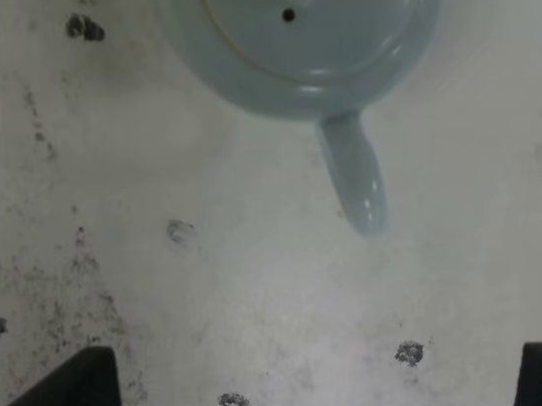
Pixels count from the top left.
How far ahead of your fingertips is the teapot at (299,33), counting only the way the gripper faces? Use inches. 1.1 inches
